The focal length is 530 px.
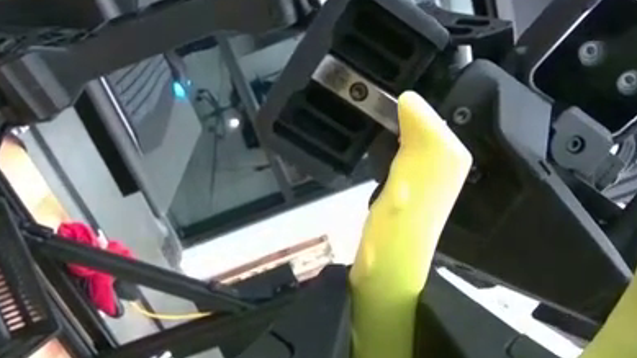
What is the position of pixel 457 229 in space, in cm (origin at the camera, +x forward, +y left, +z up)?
(14.6, -3.9, -1.4)

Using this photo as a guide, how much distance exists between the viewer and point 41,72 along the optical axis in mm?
502

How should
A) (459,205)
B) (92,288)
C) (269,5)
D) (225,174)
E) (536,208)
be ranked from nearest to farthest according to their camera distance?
(536,208) → (459,205) → (269,5) → (92,288) → (225,174)

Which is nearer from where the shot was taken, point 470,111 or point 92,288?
point 470,111

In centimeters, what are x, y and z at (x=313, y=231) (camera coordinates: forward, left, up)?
(354.9, 3.2, -35.3)

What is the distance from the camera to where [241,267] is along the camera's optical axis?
3.532 m

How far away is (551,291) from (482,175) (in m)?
0.040

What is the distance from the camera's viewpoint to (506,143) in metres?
0.145

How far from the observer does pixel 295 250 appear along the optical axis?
3532mm

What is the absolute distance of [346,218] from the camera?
355.0 cm

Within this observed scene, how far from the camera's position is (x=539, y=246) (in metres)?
0.129

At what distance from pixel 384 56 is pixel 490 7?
344.0cm

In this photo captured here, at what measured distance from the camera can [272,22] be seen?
50.6 cm

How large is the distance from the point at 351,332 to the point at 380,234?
0.057 ft

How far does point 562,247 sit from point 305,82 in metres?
0.088

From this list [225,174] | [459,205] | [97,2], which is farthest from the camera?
[225,174]

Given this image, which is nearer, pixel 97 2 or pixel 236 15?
pixel 236 15

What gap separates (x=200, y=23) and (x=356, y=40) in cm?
37.5

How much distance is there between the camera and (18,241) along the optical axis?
21.42 inches

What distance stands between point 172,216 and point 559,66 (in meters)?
3.602

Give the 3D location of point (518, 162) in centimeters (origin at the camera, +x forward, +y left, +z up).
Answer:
(14.0, -5.3, 0.4)

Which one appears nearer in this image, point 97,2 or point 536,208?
point 536,208

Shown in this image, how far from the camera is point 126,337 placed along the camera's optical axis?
0.740 m
